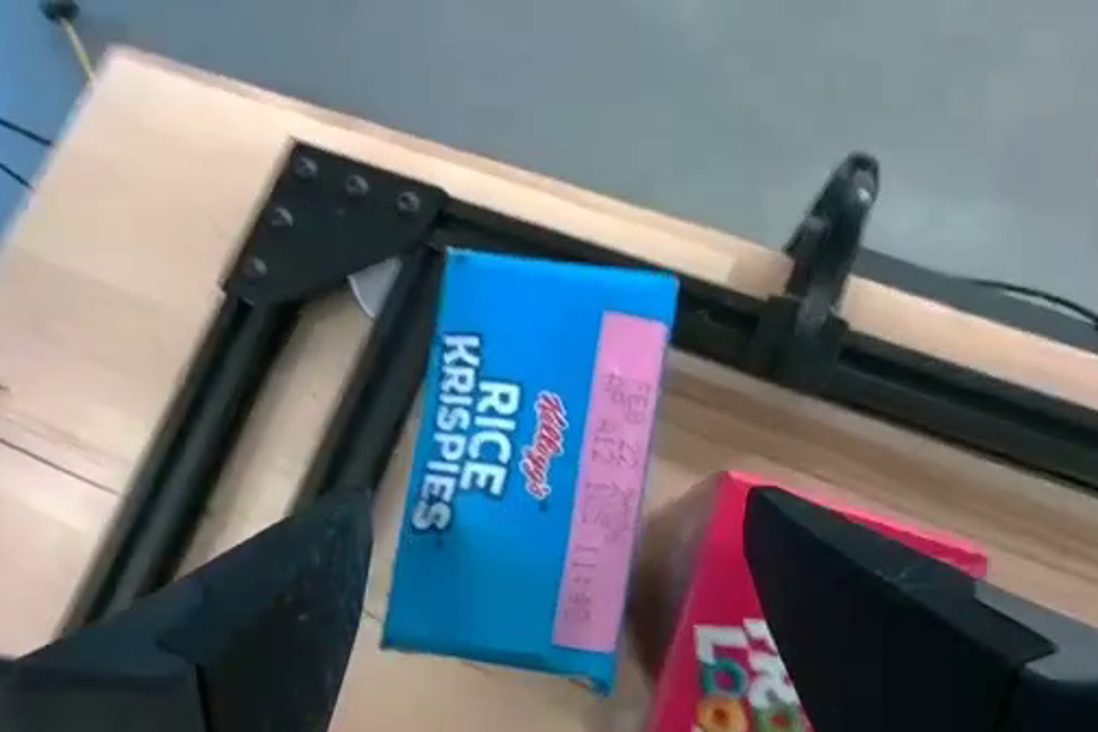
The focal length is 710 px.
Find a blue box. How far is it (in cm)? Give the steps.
Pixel: (545, 369)
Edge pixels: (416, 445), (644, 483)
Size in the image = √((644 − 416)² + (483 − 445)²) = 231 px
Real size ≈ 3.8 cm
Distance = focal length × real size / size in the image = 710 × 3.8 / 231 = 11.7 cm
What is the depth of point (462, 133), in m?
1.265
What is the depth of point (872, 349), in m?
0.213
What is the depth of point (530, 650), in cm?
10.8
